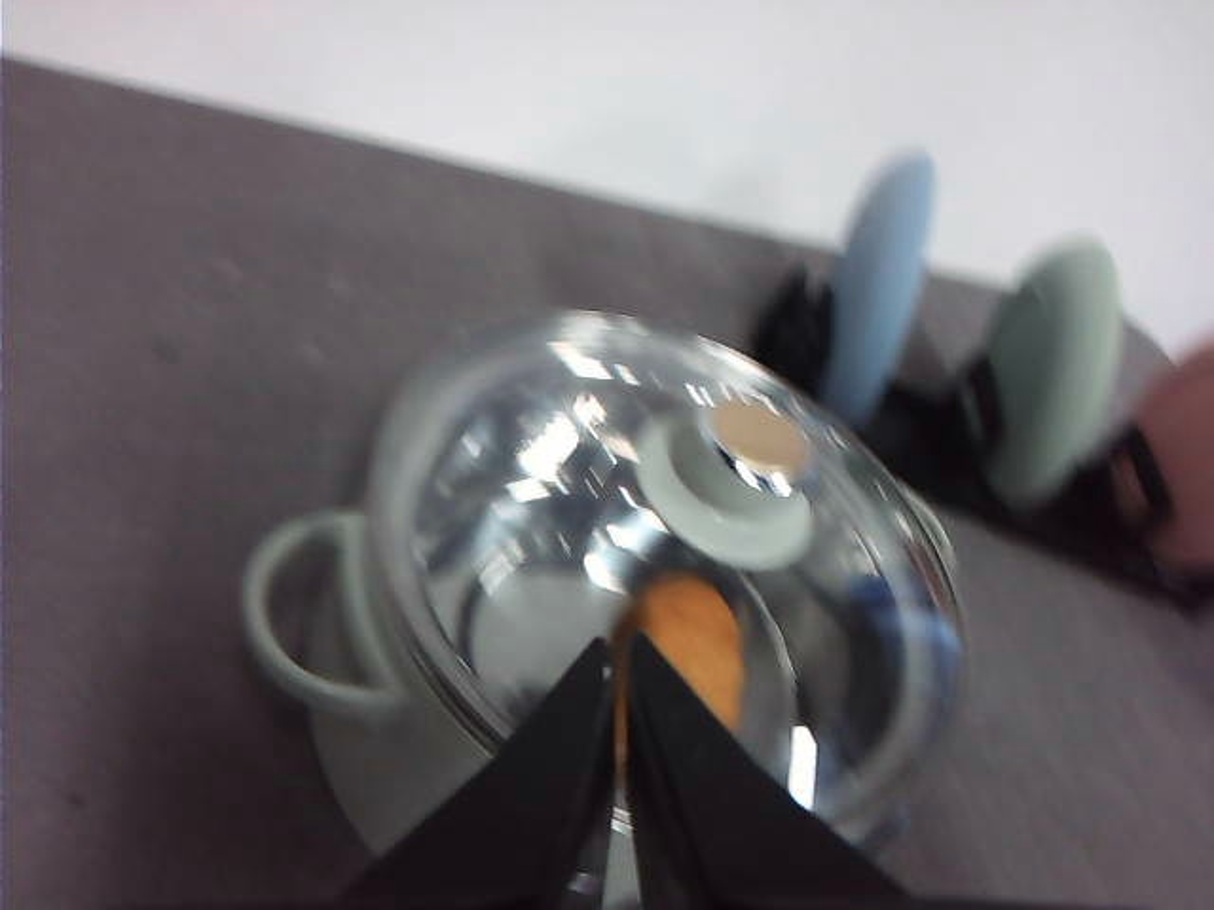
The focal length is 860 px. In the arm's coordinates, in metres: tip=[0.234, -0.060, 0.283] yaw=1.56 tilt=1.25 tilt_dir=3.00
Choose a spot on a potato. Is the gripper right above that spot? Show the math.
Potato: pixel (687, 639)
Going straight down, the gripper lands: below the picture
Offset right in the picture ≈ 0.085 m
Offset up in the picture ≈ 0.138 m
Picture right, in the arm's axes = (cos(yaw), sin(yaw)) = (cos(1.56), sin(1.56)) = (0.011, 1.000)
Picture up, in the arm's axes = (-sin(yaw), cos(yaw)) = (-1.000, 0.011)
Move = offset right × picture right + offset up × picture up = 0.085 × (0.011, 1.000) + 0.138 × (-1.000, 0.011) = (-0.137, 0.087) m
New position = tip + move = (0.234, -0.060) + (-0.137, 0.087) = (0.097, 0.027) m
Distance to move = √((-0.137)² + 0.087²) = 0.162 m
Lined up (within 0.02 m)? 0.162 ≥ 0.02, so no
